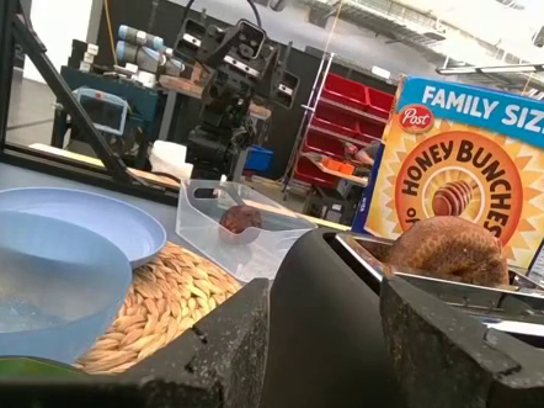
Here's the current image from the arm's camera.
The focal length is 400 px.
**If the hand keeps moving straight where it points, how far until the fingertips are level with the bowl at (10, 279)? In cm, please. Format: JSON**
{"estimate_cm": 19.9}

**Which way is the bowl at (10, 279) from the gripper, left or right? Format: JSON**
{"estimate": "left"}

